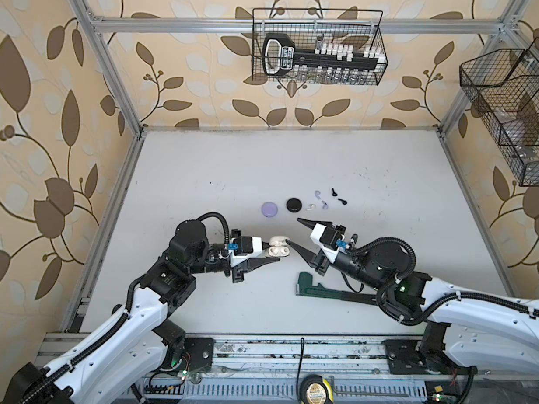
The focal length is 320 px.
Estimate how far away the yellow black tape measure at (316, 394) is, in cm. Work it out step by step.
Edge pixels: (299, 394), (334, 394)
True span ≈ 7.3 cm
Span in pixels = 334 - 299 = 35 px
Distance = focal length · true span / span in pixels = 320 · 7.3 / 35 = 66.7 cm
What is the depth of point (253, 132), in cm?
122.1
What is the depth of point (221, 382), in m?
0.718
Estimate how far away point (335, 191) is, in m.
1.043
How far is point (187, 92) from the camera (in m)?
1.131
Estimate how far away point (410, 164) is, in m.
1.130
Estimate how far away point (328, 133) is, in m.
1.218
